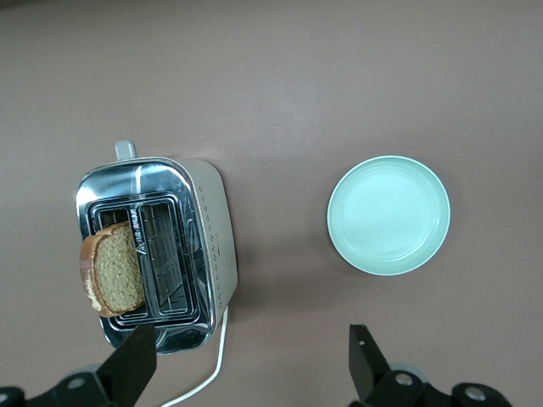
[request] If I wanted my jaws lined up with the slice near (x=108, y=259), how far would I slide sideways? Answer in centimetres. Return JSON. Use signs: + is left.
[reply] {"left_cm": 18.2}
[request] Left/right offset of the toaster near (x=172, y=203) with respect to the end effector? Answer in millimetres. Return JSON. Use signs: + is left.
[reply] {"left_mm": 111}
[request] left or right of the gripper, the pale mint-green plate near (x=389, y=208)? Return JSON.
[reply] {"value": "right"}
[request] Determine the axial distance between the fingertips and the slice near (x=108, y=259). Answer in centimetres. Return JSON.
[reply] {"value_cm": 21.3}
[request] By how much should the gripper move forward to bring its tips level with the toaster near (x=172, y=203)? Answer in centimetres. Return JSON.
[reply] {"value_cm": 23.1}
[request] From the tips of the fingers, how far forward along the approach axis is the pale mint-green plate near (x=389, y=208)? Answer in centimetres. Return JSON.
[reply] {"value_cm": 39.1}
